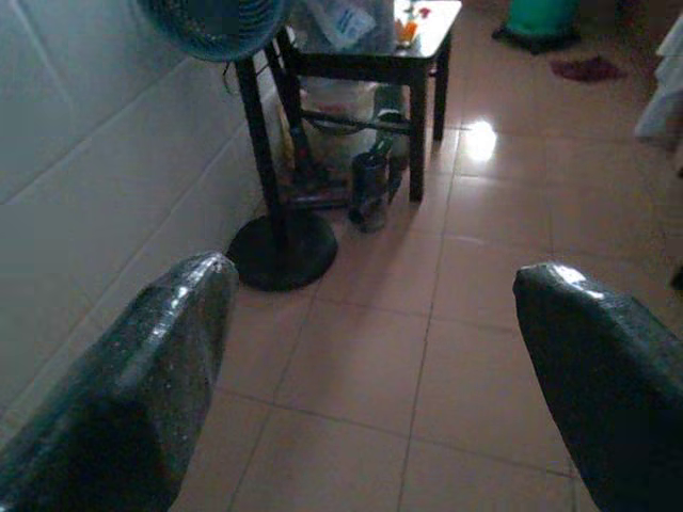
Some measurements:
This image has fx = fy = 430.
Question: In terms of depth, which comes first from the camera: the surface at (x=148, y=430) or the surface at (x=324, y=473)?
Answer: the surface at (x=148, y=430)

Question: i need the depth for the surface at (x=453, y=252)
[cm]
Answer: 112.8 centimeters

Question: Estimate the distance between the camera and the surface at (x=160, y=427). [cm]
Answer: 6.4 centimeters

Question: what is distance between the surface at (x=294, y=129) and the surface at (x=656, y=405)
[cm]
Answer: 123.5 centimeters

